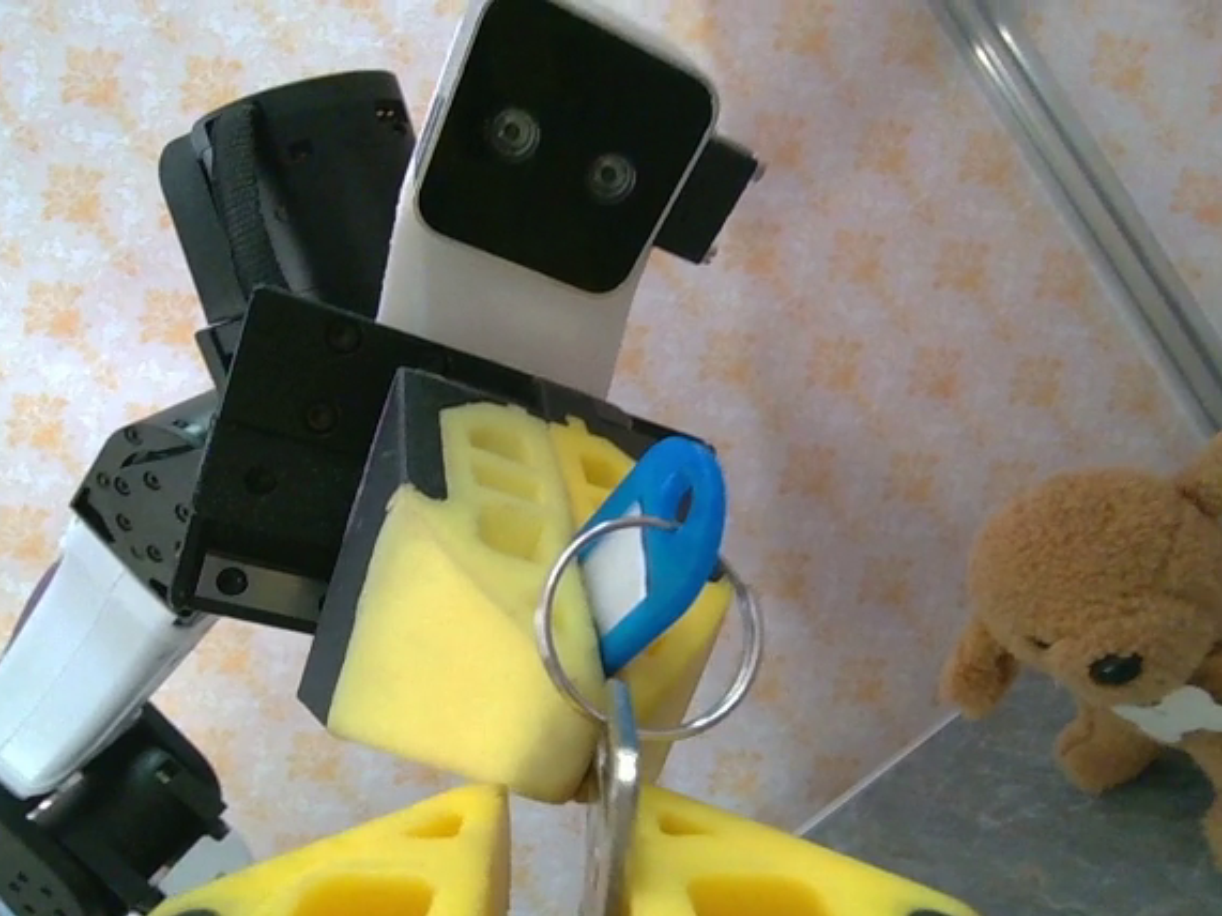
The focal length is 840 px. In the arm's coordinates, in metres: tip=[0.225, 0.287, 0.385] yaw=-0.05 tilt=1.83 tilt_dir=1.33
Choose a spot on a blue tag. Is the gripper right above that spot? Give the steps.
Blue tag: at (651, 536)
Spot straight below the gripper: (561, 821)
Error right in the image: about 0.027 m
Error up in the image: about 0.005 m
Image right, in the arm's axes = (cos(yaw), sin(yaw)) = (cos(-0.05), sin(-0.05)) = (0.999, -0.050)
Image up, in the arm's axes = (-sin(yaw), cos(yaw)) = (0.050, 0.999)
Move = error right * image right + error up * image up = 0.027 * (0.999, -0.050) + 0.005 * (0.050, 0.999) = (0.027, 0.004) m
Target = tip + move = (0.225, 0.287) + (0.027, 0.004) = (0.252, 0.291) m
Length of the move = sqrt(0.027^2 + 0.004^2) = 0.027 m
Lined up (within 0.02 m)? 0.027 >= 0.02, so no
